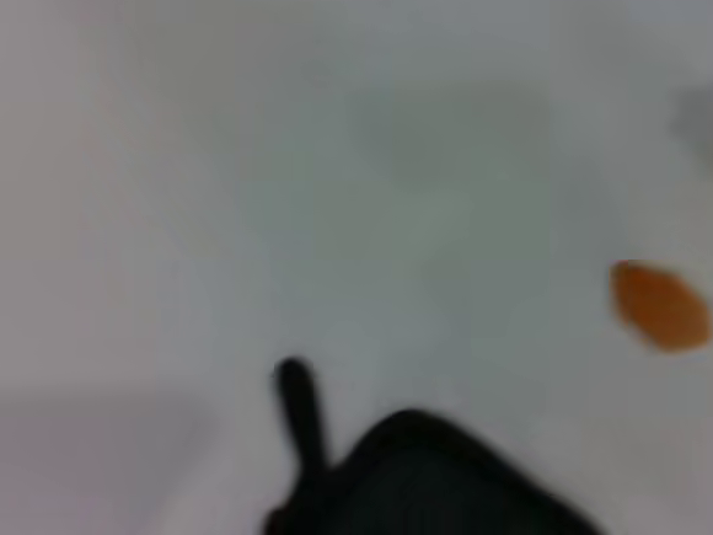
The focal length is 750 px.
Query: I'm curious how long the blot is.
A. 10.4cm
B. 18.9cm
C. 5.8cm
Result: C
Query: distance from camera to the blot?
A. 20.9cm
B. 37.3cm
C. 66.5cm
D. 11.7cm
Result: B
